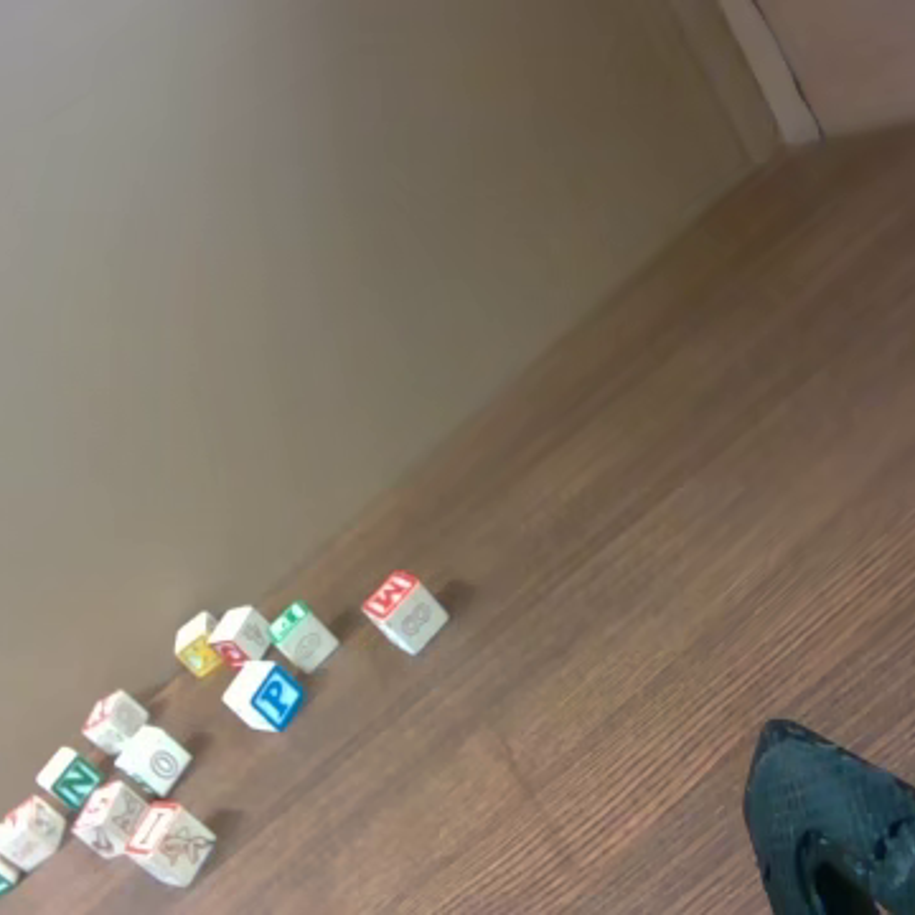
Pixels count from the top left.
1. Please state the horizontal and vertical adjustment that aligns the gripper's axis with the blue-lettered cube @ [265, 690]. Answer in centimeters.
left by 5.3 cm, down by 25.9 cm
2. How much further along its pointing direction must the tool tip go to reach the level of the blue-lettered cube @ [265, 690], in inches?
12.4 in
